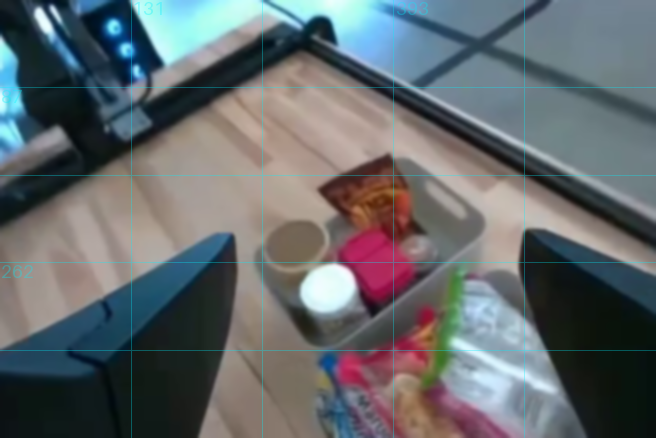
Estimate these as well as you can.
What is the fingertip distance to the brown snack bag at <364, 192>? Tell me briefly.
My estimate: 15.1 inches.

